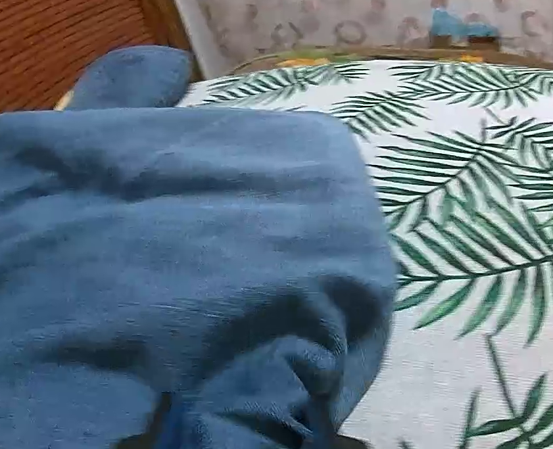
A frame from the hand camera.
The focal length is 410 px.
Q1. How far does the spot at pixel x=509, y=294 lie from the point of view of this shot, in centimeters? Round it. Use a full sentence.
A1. The camera is separated from the spot at pixel x=509, y=294 by 14 cm.

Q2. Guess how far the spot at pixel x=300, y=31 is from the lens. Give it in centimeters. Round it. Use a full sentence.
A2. From where the picture was taken, the spot at pixel x=300, y=31 is about 193 cm away.

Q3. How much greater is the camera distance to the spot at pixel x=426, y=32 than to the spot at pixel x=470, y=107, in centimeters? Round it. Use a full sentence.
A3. Relative to the spot at pixel x=470, y=107, the spot at pixel x=426, y=32 is further back by 145 cm.

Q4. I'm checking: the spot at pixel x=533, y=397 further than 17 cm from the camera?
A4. No.

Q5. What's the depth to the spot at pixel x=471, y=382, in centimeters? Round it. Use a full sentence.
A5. The camera sees the spot at pixel x=471, y=382 at a depth of 12 cm.

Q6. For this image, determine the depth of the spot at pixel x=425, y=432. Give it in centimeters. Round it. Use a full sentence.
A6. From the lens, the spot at pixel x=425, y=432 is about 11 cm away.

